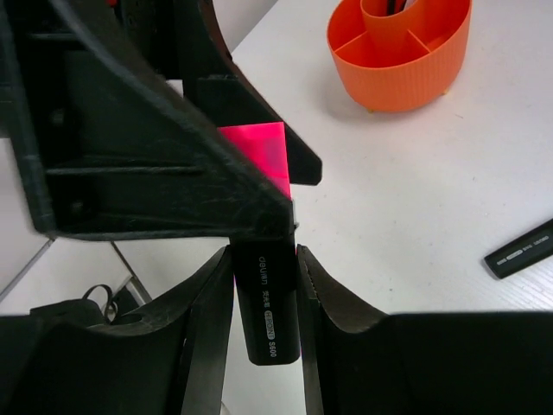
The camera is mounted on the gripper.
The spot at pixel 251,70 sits 56.5 cm from the camera.
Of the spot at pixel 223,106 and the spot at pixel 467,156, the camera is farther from the spot at pixel 467,156.
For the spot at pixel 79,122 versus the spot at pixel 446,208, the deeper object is the spot at pixel 446,208.
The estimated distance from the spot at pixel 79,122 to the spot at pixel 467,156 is 37.9 cm.
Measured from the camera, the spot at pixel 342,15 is 40.4 cm away.
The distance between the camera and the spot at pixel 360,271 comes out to 37.1 cm.
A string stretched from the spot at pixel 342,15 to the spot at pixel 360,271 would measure 30.0 cm.
